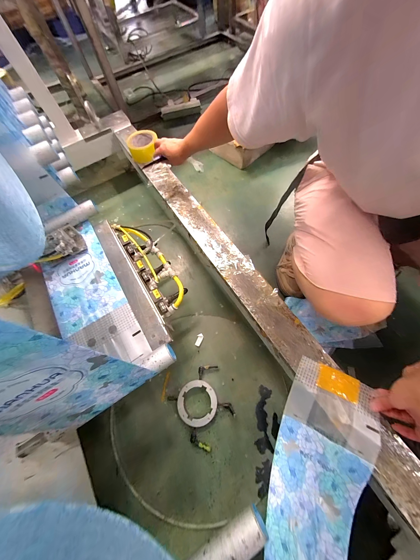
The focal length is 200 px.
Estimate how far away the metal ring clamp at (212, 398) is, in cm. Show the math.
Opposite edges: (196, 379), (196, 428)
Actual size: about 13.6 cm
Size in the image = 428 - 379 = 49 px
Distance = focal length * actual size / size in the image = 200 * 13.6 / 49 = 55.5 cm
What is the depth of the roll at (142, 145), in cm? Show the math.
Opposite edges: (142, 129), (142, 164)
Actual size: about 12.4 cm
Size in the image = 164 - 129 = 35 px
Distance = focal length * actual size / size in the image = 200 * 12.4 / 35 = 70.9 cm
